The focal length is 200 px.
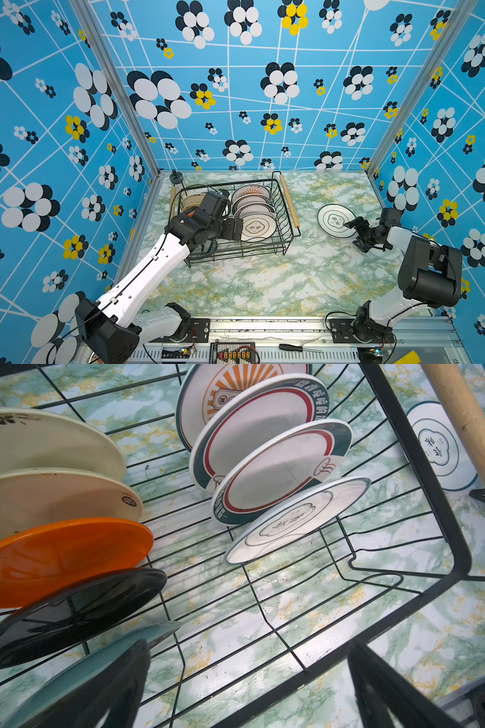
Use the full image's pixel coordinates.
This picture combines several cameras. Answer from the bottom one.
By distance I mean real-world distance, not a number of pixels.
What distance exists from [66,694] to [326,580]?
1.047ft

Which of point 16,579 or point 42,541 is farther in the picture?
point 16,579

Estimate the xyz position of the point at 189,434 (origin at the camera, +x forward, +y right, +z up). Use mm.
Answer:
(243, -65, 128)

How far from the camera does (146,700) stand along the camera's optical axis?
0.280m

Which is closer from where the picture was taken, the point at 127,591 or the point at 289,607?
the point at 127,591

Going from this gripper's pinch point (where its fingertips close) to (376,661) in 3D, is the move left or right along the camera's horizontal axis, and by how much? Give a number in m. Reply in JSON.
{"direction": "right", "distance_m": 0.045}

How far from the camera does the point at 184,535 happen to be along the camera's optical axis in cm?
31.0

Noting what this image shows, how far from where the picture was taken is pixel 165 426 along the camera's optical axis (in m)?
0.327

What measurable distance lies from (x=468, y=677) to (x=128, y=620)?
1.793 feet

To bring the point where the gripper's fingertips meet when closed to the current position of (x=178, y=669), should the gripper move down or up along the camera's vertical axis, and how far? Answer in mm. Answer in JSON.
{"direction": "down", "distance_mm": 111}

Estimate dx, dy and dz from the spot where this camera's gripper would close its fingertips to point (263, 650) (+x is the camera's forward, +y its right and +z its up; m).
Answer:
(0.209, 0.030, -0.097)

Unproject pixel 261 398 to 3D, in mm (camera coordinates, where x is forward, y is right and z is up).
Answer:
(182, 18, 130)

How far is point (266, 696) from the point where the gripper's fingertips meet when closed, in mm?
92

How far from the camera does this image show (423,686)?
0.331m

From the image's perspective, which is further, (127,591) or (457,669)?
(457,669)

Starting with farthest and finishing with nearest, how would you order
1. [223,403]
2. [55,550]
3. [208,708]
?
[208,708], [223,403], [55,550]

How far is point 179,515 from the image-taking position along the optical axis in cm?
31.3

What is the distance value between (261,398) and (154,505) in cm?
21.0

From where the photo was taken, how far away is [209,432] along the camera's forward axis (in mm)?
183

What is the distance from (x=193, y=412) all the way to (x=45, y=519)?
19.2cm

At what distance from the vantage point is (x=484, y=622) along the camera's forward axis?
359 mm

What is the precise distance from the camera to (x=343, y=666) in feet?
0.286

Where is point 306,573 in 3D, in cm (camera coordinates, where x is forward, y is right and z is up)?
(32.7, 10.2, -4.0)

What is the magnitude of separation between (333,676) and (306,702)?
0.179 ft

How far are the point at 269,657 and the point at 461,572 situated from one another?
241 millimetres

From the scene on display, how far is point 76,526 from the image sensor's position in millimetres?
167

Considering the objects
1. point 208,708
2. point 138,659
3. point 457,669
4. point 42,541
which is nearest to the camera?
point 138,659
